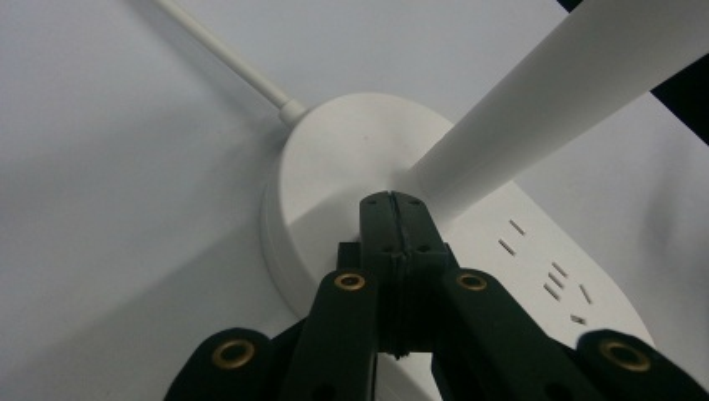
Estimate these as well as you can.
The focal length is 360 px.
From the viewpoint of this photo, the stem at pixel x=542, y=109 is 8.0 cm away.
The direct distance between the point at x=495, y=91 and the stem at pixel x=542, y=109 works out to 1.5 cm.
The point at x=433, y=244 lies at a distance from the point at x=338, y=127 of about 6.6 cm.
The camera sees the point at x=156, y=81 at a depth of 13.9 cm.
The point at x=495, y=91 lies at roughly 9.2 cm from the camera.
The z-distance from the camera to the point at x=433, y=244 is 7.8 cm.
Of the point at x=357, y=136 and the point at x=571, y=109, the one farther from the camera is the point at x=357, y=136.
